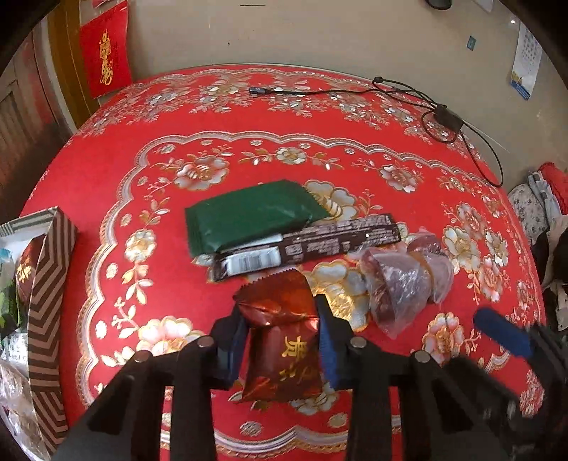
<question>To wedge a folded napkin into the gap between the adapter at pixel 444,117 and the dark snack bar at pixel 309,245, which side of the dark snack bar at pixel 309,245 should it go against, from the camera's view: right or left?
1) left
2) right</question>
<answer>2)</answer>
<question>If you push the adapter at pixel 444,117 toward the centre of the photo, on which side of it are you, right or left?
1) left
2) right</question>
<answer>2)</answer>
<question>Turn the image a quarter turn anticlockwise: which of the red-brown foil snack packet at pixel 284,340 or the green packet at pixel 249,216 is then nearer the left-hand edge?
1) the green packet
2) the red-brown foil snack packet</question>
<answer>1)</answer>
